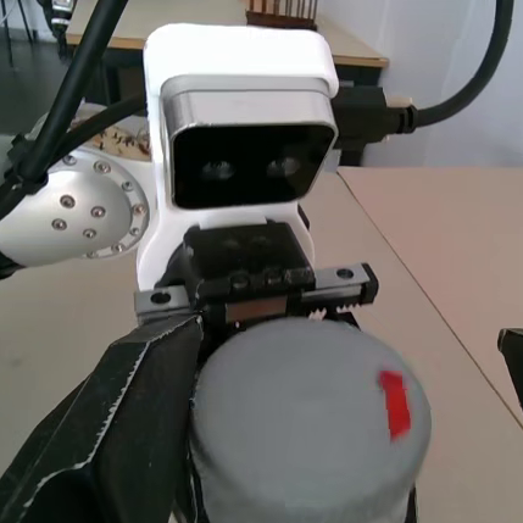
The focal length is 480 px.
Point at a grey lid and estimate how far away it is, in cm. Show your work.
Location: (293, 427)
Edges: (195, 403), (429, 430)
Span in the image = √((429 − 195)² + (430 − 403)²) = 236 px
True span ≈ 4.5 cm
Distance from the camera = focal length × true span ÷ span in the image = 480 × 4.5 ÷ 236 = 9.2 cm
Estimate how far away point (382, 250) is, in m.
0.54
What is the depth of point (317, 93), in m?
0.12
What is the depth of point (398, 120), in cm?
14.6
